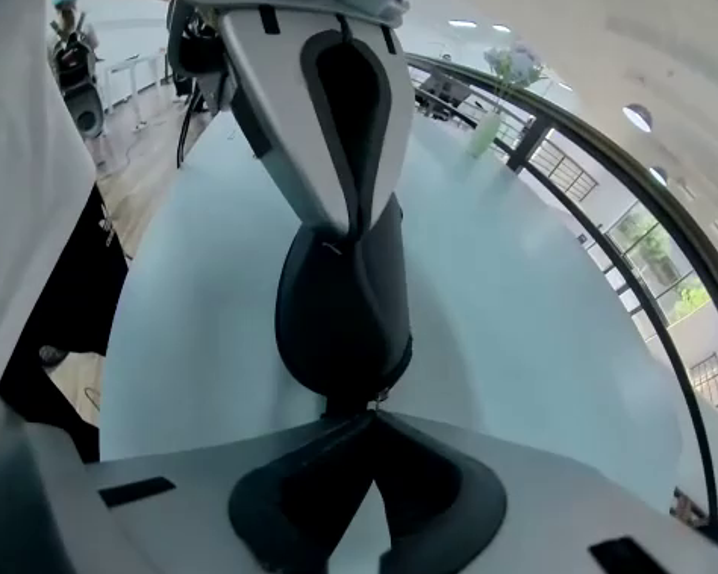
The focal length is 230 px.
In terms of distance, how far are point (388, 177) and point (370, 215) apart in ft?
0.067

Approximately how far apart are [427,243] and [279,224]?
151 mm

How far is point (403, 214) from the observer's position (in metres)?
0.262

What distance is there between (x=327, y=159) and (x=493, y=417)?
18.3cm

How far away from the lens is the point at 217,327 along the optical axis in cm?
13.1

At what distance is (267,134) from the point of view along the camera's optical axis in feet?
0.222

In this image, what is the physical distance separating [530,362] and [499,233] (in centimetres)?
20.8

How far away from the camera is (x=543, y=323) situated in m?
0.207

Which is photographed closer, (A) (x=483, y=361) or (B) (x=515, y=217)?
(A) (x=483, y=361)

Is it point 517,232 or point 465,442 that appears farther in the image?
point 517,232

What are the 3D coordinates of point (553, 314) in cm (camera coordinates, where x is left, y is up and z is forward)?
(-23.9, -3.1, 22.3)

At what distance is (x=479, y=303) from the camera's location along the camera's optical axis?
0.653 feet

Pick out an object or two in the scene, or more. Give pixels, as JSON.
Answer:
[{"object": "glasses case", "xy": [341, 300]}]

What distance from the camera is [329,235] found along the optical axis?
0.098m

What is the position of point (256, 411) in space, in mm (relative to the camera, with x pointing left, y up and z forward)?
(56, -66, 108)

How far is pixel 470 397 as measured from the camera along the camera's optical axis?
0.138 meters

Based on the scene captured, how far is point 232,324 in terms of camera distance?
135 mm

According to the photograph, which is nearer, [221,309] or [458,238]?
[221,309]
